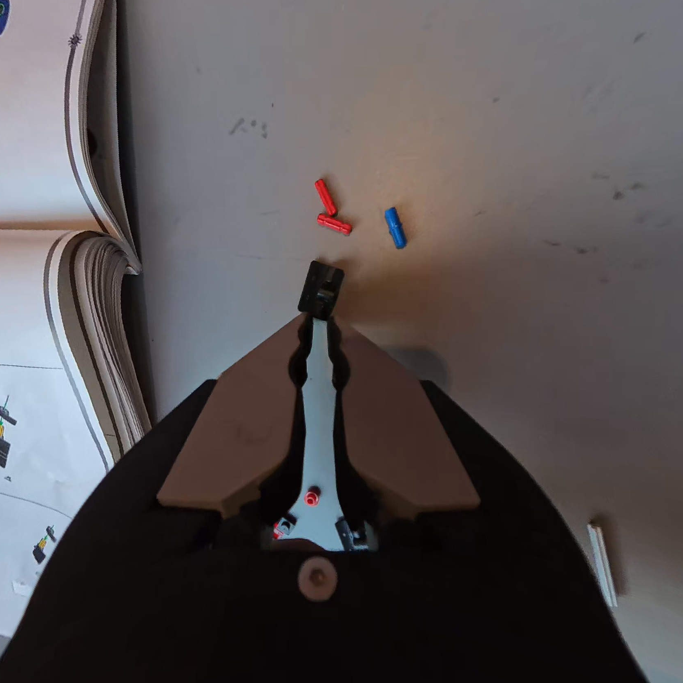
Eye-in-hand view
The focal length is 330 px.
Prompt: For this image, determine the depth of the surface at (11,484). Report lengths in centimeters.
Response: 17.2 centimeters

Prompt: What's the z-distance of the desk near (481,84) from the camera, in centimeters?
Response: 13.3 centimeters

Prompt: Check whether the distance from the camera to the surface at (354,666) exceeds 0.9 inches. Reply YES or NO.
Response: YES

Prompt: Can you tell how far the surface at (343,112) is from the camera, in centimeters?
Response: 14.1 centimeters

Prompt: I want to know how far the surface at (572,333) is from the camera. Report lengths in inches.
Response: 5.6 inches

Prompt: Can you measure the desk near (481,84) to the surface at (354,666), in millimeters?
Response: 175 millimeters

